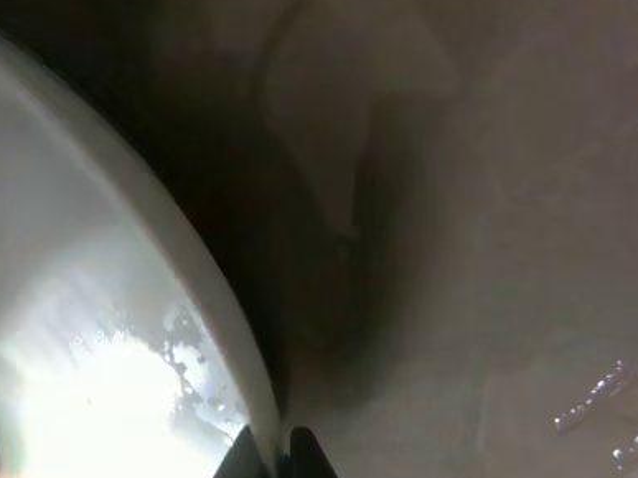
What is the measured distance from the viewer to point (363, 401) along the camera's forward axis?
10.3 cm

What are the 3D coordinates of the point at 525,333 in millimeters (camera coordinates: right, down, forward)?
(32, 15, 87)

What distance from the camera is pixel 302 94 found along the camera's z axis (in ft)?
0.270

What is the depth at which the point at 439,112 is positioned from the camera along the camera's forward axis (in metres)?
0.077

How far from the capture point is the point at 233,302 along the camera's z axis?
10.0cm

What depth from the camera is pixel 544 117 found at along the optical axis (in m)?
0.073

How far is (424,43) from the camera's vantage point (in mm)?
74

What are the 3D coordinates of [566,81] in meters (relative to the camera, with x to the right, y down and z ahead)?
(0.031, -0.020, 0.071)

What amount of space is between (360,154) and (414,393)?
45mm

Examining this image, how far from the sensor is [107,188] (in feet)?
0.308

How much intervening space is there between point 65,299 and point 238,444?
5.1 centimetres

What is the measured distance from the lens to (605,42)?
0.068 meters

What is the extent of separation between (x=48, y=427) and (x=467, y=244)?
0.109m

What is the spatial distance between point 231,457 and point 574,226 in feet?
0.193

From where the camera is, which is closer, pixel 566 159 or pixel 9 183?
pixel 566 159

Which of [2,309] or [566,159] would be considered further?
[2,309]

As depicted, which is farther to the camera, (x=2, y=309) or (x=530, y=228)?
(x=2, y=309)

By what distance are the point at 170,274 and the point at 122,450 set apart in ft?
0.173

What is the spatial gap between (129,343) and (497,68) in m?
0.084

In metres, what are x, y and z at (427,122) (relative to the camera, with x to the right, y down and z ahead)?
(0.015, -0.017, 0.078)

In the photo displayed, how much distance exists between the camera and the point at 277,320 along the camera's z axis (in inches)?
4.00
